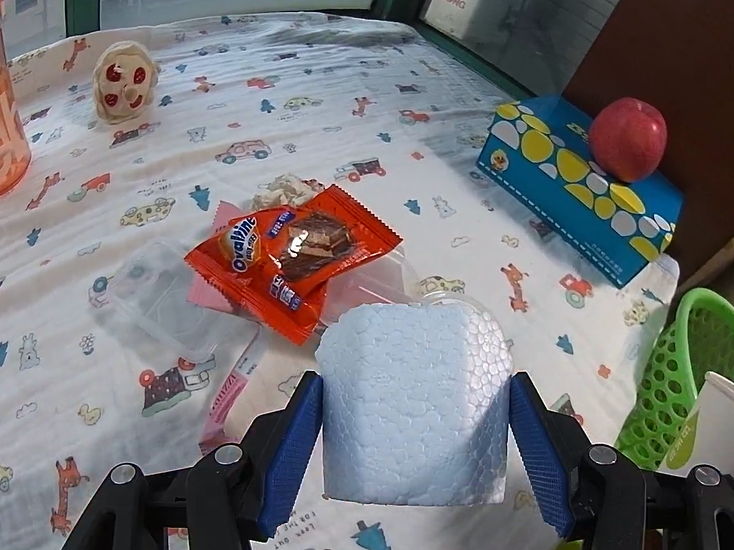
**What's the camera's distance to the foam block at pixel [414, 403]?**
4.1in

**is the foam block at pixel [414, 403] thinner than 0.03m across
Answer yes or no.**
no

